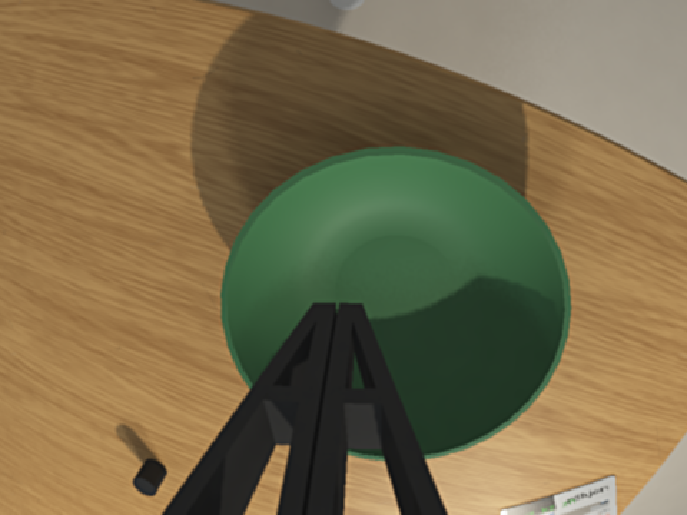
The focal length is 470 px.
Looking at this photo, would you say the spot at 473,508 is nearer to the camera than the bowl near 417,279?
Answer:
no
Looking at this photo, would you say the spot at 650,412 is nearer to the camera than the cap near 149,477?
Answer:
yes
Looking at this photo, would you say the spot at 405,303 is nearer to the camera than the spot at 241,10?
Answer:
no
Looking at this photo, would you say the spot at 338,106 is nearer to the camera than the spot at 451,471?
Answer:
yes
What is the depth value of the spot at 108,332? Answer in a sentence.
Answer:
Its depth is about 0.270 m.
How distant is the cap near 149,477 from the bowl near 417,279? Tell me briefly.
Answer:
About 0.236 m, straight-line.
